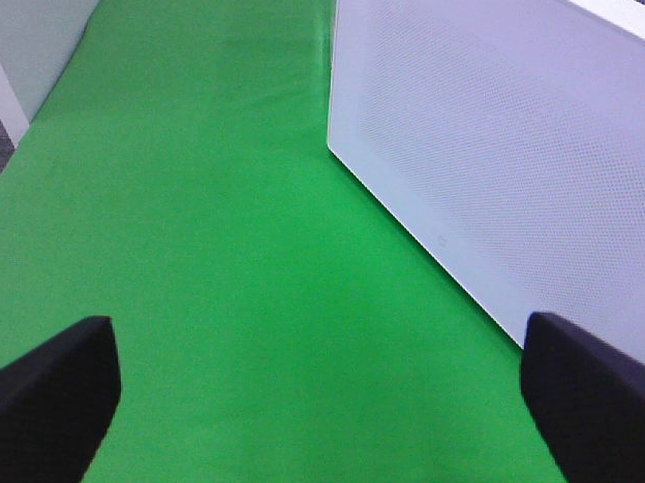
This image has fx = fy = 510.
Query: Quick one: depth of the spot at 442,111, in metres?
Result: 0.373 m
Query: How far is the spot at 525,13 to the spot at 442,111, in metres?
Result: 0.097 m
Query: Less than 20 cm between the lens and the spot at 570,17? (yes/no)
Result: no
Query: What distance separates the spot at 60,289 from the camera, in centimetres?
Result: 43.2 cm
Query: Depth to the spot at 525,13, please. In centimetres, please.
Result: 28.6 cm
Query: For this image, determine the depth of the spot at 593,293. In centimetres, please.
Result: 32.4 cm
